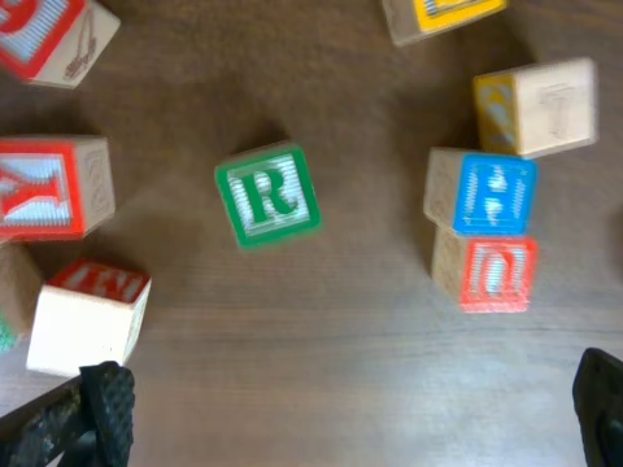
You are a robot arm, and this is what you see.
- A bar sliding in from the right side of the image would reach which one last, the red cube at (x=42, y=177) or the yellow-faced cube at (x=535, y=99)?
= the red cube
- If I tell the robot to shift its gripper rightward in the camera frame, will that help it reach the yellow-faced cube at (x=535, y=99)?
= yes
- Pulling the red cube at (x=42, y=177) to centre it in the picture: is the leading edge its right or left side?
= right
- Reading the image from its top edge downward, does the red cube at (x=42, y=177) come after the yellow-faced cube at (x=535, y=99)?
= yes
